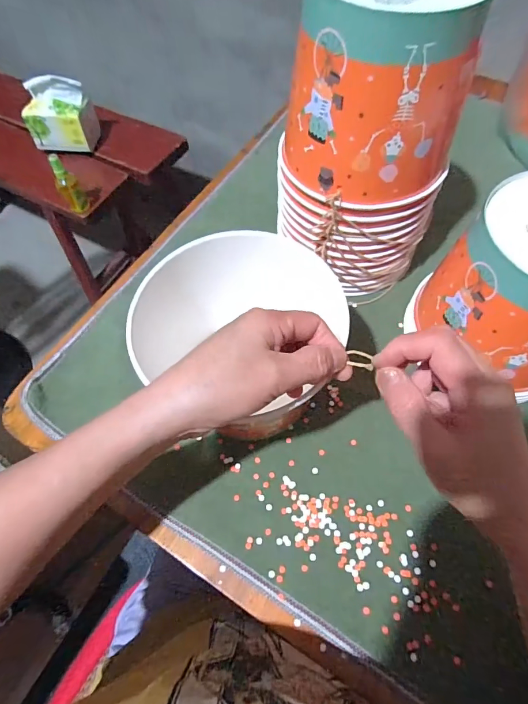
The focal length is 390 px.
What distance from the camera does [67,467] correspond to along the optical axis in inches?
8.62

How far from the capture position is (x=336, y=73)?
0.28 m

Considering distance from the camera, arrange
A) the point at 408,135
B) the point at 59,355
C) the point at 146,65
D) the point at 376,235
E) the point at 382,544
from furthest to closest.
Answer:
the point at 146,65
the point at 59,355
the point at 376,235
the point at 382,544
the point at 408,135

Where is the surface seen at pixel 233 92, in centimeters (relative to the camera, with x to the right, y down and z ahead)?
(-8.4, -70.5, 105.1)

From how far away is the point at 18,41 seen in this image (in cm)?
130.6

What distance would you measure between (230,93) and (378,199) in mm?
930

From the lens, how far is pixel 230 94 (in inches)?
41.59

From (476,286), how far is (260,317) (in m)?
0.19

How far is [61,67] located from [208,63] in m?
0.63

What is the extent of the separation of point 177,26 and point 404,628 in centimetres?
128.3

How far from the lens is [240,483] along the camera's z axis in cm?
36.7

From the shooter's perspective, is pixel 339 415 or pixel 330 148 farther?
pixel 339 415

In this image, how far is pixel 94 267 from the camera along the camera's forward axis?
1.04 meters

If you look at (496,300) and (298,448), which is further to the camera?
(298,448)

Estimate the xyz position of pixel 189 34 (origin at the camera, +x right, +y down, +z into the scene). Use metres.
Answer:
(-0.188, -0.807, 0.984)

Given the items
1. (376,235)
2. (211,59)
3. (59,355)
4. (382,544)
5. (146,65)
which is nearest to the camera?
(382,544)

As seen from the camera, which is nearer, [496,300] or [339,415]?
[496,300]

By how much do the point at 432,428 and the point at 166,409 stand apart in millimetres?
151

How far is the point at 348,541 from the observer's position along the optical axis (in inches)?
13.35

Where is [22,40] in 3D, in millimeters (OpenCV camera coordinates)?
(-809, -1045, 1296)

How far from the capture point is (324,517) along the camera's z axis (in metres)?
0.35

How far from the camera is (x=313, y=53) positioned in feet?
0.94

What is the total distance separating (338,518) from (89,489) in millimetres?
222
